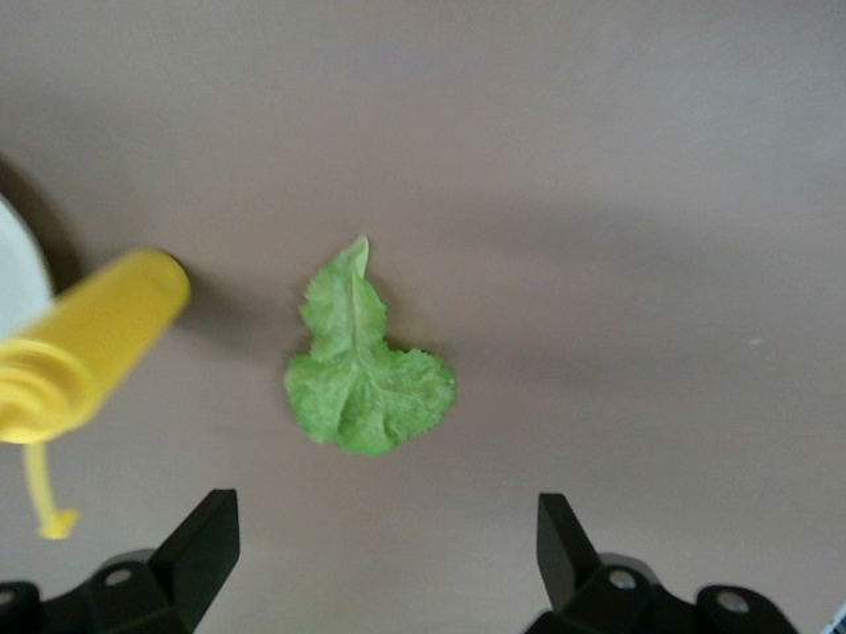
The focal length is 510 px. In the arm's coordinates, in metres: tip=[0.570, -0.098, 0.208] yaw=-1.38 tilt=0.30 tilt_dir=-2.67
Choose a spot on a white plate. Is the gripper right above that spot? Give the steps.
White plate: at (24, 278)
Spot straight below the gripper: (381, 286)
Error right in the image ≈ -0.231 m
Error up in the image ≈ 0.017 m
Image right, in the arm's axes = (cos(yaw), sin(yaw)) = (cos(-1.38), sin(-1.38)) = (0.190, -0.982)
Image up, in the arm's axes = (-sin(yaw), cos(yaw)) = (0.982, 0.190)
Move = error right × image right + error up × image up = -0.231 × (0.190, -0.982) + 0.017 × (0.982, 0.190) = (-0.027, 0.230) m
New position = tip + move = (0.570, -0.098) + (-0.027, 0.230) = (0.543, 0.132) m
Length of the move = √((-0.027)² + 0.230²) = 0.232 m
Lined up (within 0.02 m)? 0.232 ≥ 0.02, so no
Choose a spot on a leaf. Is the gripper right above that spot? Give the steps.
Leaf: at (362, 395)
Spot straight below the gripper: (381, 286)
Error right in the image ≈ -0.018 m
Error up in the image ≈ -0.080 m
Image right, in the arm's axes = (cos(yaw), sin(yaw)) = (cos(-1.38), sin(-1.38)) = (0.190, -0.982)
Image up, in the arm's axes = (-sin(yaw), cos(yaw)) = (0.982, 0.190)
Move = error right × image right + error up × image up = -0.018 × (0.190, -0.982) + (-0.080) × (0.982, 0.190) = (-0.082, 0.002) m
New position = tip + move = (0.570, -0.098) + (-0.082, 0.002) = (0.488, -0.096) m
Length of the move = √((-0.082)² + 0.002²) = 0.082 m
Lined up (within 0.02 m)? 0.082 ≥ 0.02, so no
